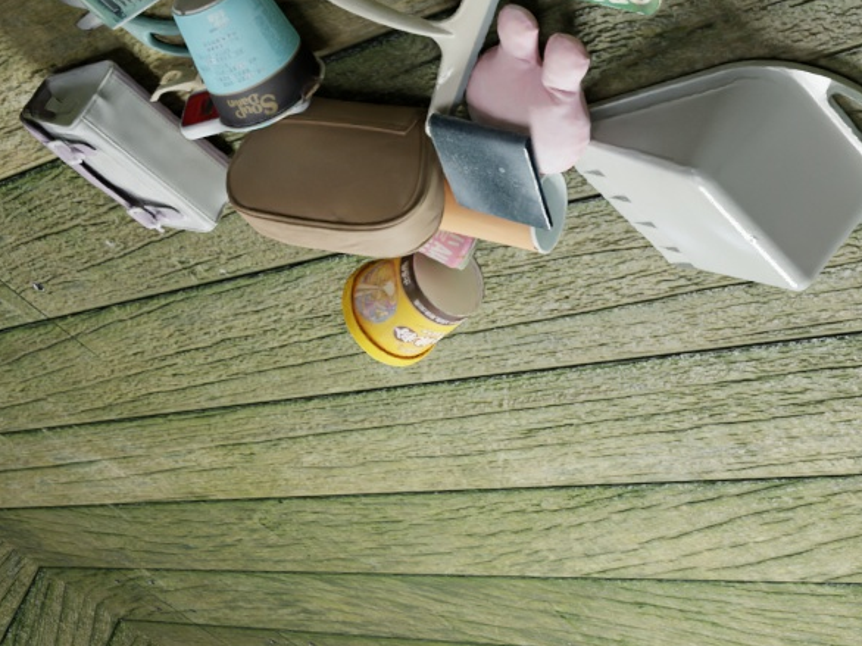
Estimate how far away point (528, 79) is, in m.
1.102
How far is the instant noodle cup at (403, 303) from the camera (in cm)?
141.5
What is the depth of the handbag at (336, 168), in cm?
126.0
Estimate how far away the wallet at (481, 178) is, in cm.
117.6
